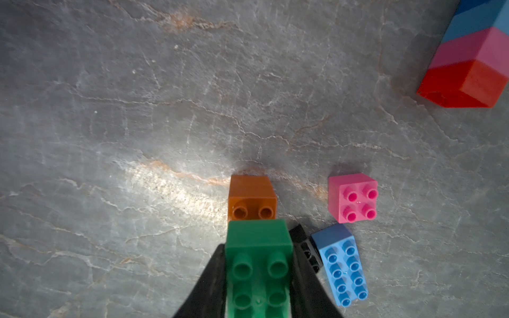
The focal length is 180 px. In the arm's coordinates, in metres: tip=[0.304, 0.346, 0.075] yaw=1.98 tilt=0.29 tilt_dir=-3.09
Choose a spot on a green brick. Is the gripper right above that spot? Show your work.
Green brick: at (258, 247)
Where the gripper would land: (257, 256)
Error right in the picture: about -0.001 m
Error up in the picture: about 0.013 m
Picture right, in the arm's axes = (cos(yaw), sin(yaw)) = (cos(1.98), sin(1.98)) = (-0.398, 0.917)
Picture up, in the arm's axes = (-sin(yaw), cos(yaw)) = (-0.917, -0.398)
Move = error right * picture right + error up * picture up = -0.001 * (-0.398, 0.917) + 0.013 * (-0.917, -0.398) = (-0.012, -0.006) m
New position = tip + move = (0.304, 0.346) + (-0.012, -0.006) = (0.292, 0.340) m
Distance to move = sqrt((-0.012)^2 + (-0.006)^2) = 0.013 m
Lined up (within 0.02 m)? 0.013 < 0.02, so yes
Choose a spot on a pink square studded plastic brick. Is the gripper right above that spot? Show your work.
Pink square studded plastic brick: at (352, 189)
Where the gripper would land: (257, 256)
Error right in the picture: about 0.080 m
Error up in the picture: about 0.016 m
Picture right, in the arm's axes = (cos(yaw), sin(yaw)) = (cos(1.98), sin(1.98)) = (-0.398, 0.917)
Picture up, in the arm's axes = (-sin(yaw), cos(yaw)) = (-0.917, -0.398)
Move = error right * picture right + error up * picture up = 0.080 * (-0.398, 0.917) + 0.016 * (-0.917, -0.398) = (-0.047, 0.067) m
New position = tip + move = (0.304, 0.346) + (-0.047, 0.067) = (0.257, 0.413) m
Distance to move = sqrt((-0.047)^2 + 0.067^2) = 0.082 m
Lined up (within 0.02 m)? 0.082 >= 0.02, so no
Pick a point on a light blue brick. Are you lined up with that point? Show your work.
Light blue brick: at (334, 241)
Where the gripper would land: (257, 256)
Error right in the picture: about 0.072 m
Error up in the picture: about -0.029 m, ignoring height (the point only appears above the landing spot because of the viewpoint)
Picture right, in the arm's axes = (cos(yaw), sin(yaw)) = (cos(1.98), sin(1.98)) = (-0.398, 0.917)
Picture up, in the arm's axes = (-sin(yaw), cos(yaw)) = (-0.917, -0.398)
Move = error right * picture right + error up * picture up = 0.072 * (-0.398, 0.917) + (-0.029) * (-0.917, -0.398) = (-0.002, 0.078) m
New position = tip + move = (0.304, 0.346) + (-0.002, 0.078) = (0.302, 0.424) m
Distance to move = sqrt((-0.002)^2 + 0.078^2) = 0.078 m
Lined up (within 0.02 m)? 0.078 >= 0.02, so no
